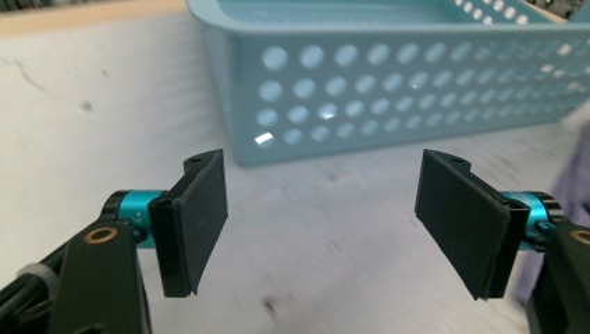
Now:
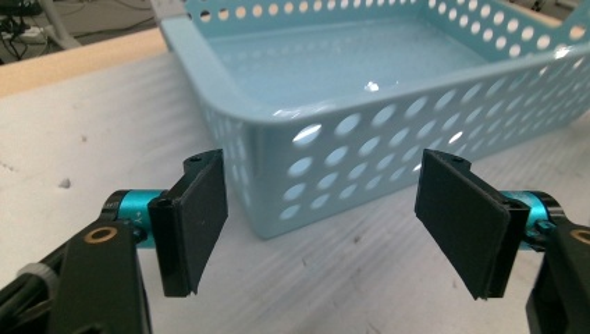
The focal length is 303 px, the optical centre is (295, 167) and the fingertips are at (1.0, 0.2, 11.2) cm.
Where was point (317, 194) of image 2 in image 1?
[292, 127]
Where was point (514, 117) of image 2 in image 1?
[507, 92]
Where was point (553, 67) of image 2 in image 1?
[542, 42]
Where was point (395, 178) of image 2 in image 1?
[368, 133]
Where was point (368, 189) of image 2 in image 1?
[342, 137]
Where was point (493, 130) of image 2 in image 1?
[487, 101]
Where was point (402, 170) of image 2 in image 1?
[374, 125]
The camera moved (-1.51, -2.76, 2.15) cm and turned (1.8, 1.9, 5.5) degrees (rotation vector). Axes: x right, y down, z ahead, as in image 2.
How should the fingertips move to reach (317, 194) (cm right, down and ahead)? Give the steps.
Match in image 1: (292, 127)
Lens distortion: small
Without the rotation = (292, 127) rotated by (-1.8, -1.9, -5.5) degrees = (279, 138)
Shift in y = 138 - 194 = -56 px
Pixels from centre = 138 - 167 = -29 px
Depth = (focal length * move down - pixels from centre * move ahead) / shift = (303 * (-2.76) - (-29) * 2.15) / (-56) = (-836.28 - (-62.35)) / (-56) = -773.93 / (-56) = 13.8 cm
Right of the camera = (x - centre x) * depth / focal length = (317 - 295) * 13.8 / 303 = 1.0 cm
Down from the camera = (y - centre y) * depth / focal length = (194 - 167) * 13.8 / 303 = 1.2 cm
From the fingertips = (right, down, depth) - fingertips = (1.0, 1.2, 13.8) - (1.0, 0.2, 11.2) = (0.0, 1.0, 2.6) cm
Is that point where the fingertips would close? no
